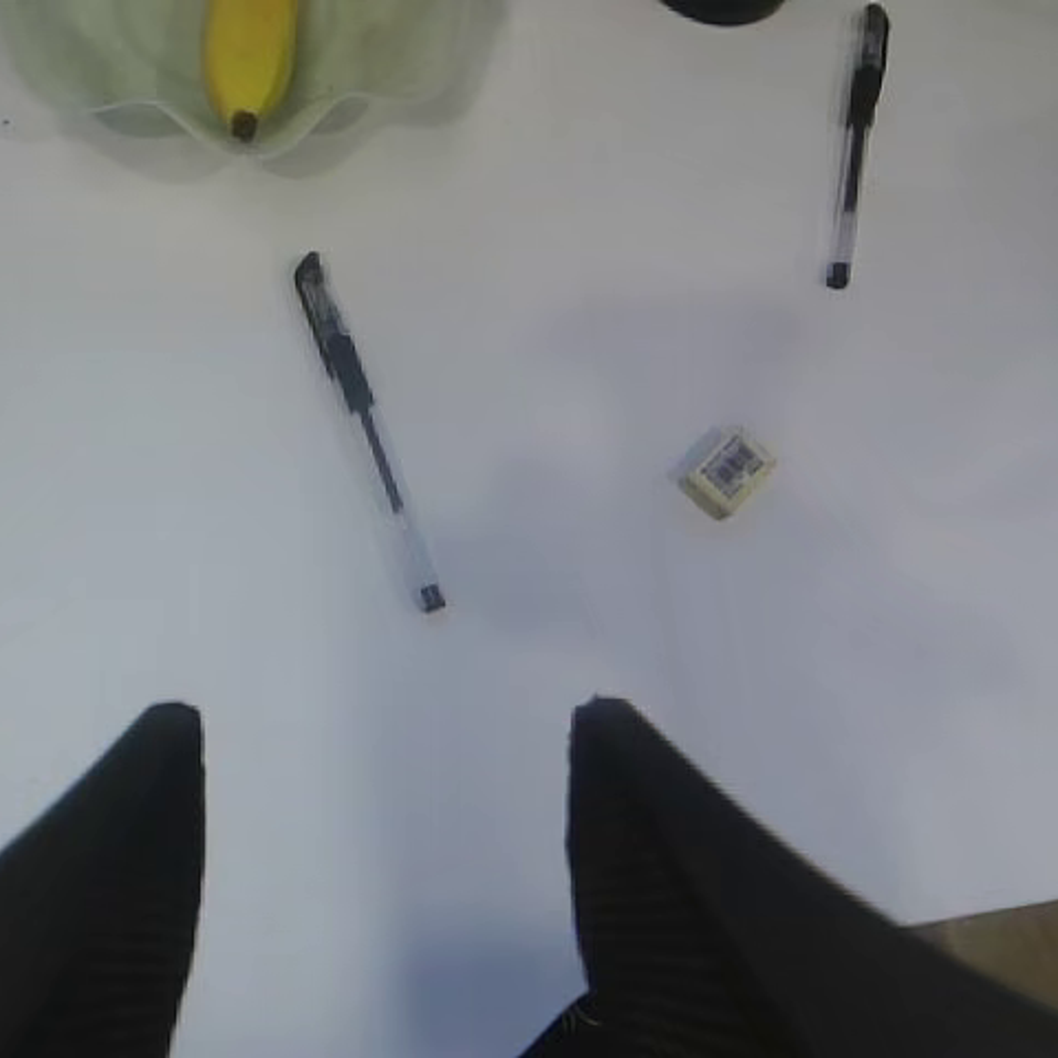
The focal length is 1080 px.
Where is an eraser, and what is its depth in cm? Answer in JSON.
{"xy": [726, 468], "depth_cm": 42.5}
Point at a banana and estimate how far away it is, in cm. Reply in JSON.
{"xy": [247, 54], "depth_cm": 41.3}
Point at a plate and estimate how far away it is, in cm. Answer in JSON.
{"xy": [391, 91], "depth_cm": 46.5}
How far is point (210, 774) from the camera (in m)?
0.379
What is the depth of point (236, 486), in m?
0.410
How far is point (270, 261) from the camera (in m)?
0.438
